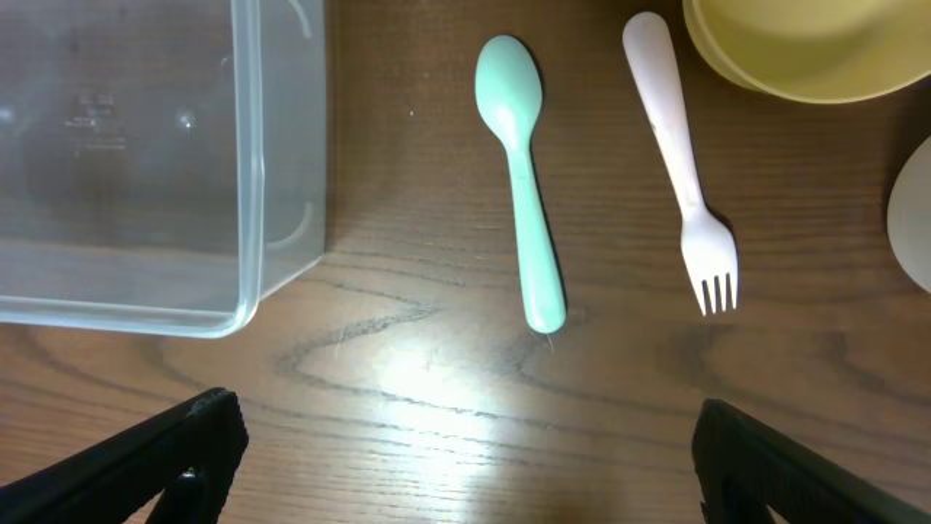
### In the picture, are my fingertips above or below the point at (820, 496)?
above

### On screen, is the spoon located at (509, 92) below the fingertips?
no

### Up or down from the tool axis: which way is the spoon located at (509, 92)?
up

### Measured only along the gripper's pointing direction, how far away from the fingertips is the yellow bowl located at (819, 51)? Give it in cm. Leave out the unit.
17.6

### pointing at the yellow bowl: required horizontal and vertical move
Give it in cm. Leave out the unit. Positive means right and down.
(+17.2, -6.9)

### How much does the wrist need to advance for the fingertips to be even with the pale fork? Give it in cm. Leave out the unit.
15.1

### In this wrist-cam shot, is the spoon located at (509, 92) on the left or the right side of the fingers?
right

